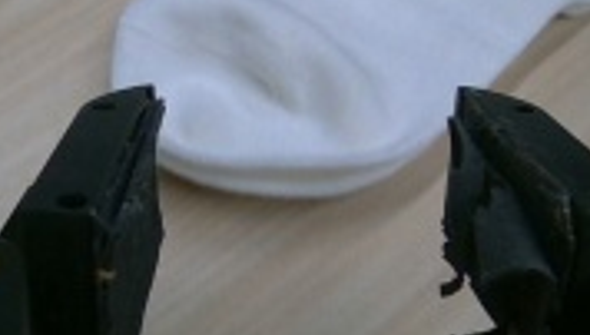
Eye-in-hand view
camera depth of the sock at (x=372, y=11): 19.9 centimeters
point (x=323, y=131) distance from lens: 17.2 centimeters
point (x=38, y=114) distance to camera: 17.0 centimeters
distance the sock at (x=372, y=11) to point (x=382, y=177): 4.9 centimeters
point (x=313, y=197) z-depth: 17.5 centimeters
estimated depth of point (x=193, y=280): 15.9 centimeters
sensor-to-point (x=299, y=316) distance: 16.0 centimeters
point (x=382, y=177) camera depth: 18.2 centimeters
